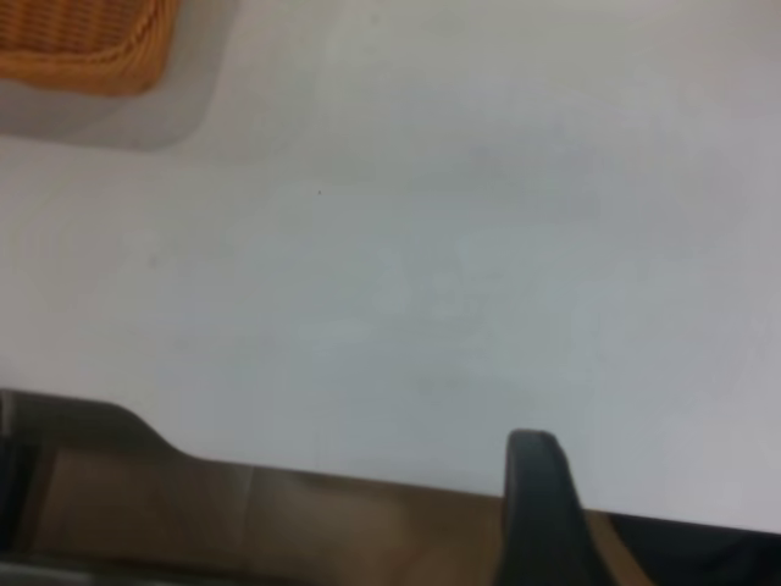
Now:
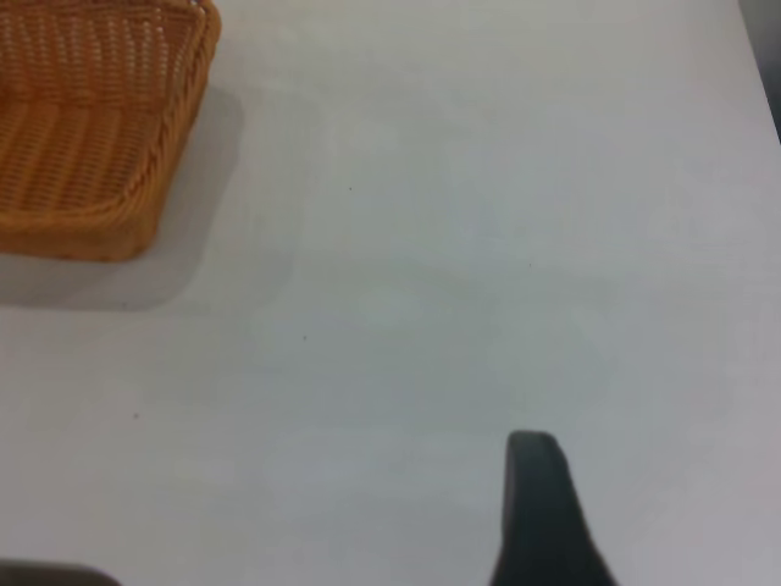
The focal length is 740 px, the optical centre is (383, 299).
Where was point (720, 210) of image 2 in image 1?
[770, 68]
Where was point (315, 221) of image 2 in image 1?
[334, 58]
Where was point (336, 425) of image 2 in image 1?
[349, 284]
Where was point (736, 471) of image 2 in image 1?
[732, 348]
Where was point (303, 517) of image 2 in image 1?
[315, 369]
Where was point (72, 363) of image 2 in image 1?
[87, 205]
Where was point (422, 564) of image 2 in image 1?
[424, 418]
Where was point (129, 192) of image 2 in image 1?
[136, 38]
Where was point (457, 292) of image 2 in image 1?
[479, 149]
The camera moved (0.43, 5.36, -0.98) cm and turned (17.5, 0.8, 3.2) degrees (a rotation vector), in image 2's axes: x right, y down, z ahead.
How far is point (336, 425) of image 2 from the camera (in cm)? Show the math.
In image 1: (349, 284)
Lens distortion: small
With the camera's turn undone = (349, 284) rotated by (-17.5, -0.8, -3.2) degrees = (343, 518)
Shift in y = 518 − 425 = 93 px
Pixels from centre = 518 − 299 = 219 px
Depth = (focal length × move down − pixels from centre × move ahead) / shift = (740 × 5.36 − 219 × (-0.98)) / 93 = (3966.4 − (-214.62)) / 93 = 4181.02 / 93 = 45.0 cm
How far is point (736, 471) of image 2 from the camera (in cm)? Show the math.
In image 1: (732, 348)
Lens distortion: small
With the camera's turn undone = (732, 348) rotated by (-17.5, -0.8, -3.2) degrees = (751, 565)
Shift in y = 565 − 471 = 94 px
Pixels from centre = 565 − 299 = 266 px
Depth = (focal length × move down − pixels from centre × move ahead) / shift = (740 × 5.36 − 266 × (-0.98)) / 94 = (3966.4 − (-260.68)) / 94 = 4227.08 / 94 = 45.0 cm
